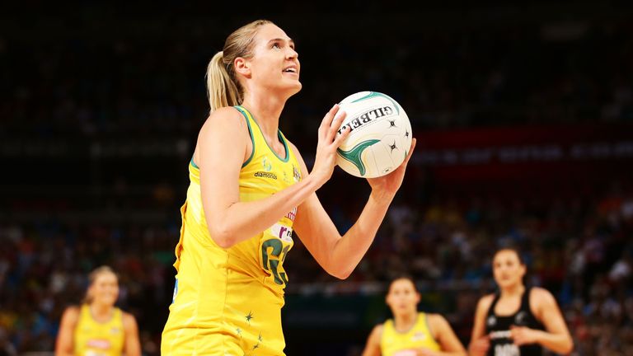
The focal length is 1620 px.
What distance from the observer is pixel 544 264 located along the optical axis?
27094 mm

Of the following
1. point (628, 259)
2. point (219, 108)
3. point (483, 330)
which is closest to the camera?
point (219, 108)

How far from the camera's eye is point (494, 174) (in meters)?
33.6

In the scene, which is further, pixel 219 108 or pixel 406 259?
pixel 406 259

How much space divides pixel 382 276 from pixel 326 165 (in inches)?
851

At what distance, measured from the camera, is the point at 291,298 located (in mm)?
25000

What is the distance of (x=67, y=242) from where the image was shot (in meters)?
33.7

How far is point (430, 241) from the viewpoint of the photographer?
29.9 m

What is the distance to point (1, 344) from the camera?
901 inches

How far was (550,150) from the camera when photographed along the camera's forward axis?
32094 millimetres

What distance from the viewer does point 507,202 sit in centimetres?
3341

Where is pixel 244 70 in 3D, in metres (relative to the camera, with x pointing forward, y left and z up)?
(6.07, 0.27, 0.40)

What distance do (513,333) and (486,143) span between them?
2079 centimetres

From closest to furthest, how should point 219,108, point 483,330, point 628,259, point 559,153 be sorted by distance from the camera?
point 219,108 < point 483,330 < point 628,259 < point 559,153

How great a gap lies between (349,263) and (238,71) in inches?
37.0

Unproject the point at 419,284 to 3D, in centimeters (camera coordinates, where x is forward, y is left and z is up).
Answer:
(2441, -155, -161)

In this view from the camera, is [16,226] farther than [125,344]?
Yes

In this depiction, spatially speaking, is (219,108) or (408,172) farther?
(408,172)

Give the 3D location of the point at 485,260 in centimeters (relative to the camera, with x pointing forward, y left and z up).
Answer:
(2694, -281, -138)

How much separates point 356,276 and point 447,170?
22.1 feet

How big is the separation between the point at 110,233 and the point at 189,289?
28.7 metres

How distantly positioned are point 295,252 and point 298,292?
4830 millimetres

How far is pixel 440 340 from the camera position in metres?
14.0
